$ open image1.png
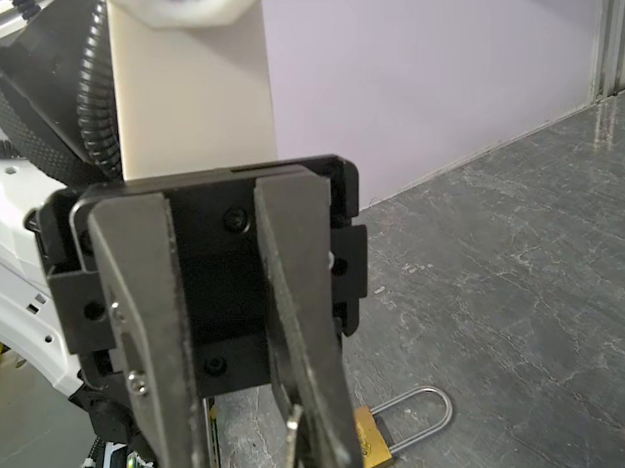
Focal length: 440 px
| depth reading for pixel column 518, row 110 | 750 mm |
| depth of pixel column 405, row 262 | 570 mm |
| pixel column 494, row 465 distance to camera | 358 mm |
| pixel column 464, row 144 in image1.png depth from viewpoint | 751 mm |
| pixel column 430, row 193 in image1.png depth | 666 mm |
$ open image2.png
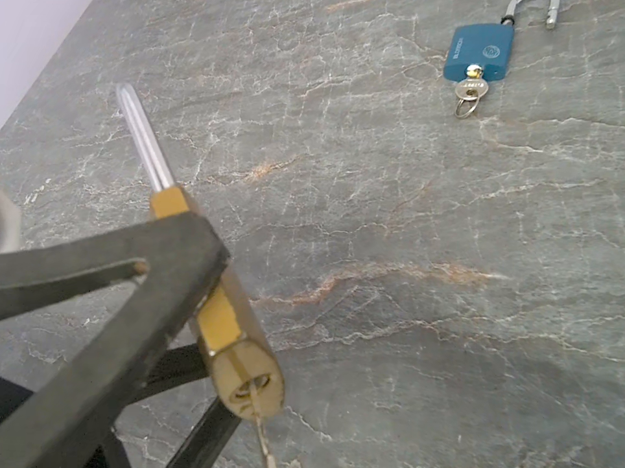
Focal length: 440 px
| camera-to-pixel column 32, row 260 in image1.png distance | 244 mm |
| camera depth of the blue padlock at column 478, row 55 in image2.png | 299 mm |
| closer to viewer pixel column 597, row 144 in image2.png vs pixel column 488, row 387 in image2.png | pixel column 488, row 387 in image2.png |
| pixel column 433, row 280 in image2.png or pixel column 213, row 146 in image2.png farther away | pixel column 213, row 146 in image2.png |
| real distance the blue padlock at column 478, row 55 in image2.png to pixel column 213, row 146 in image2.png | 207 mm |
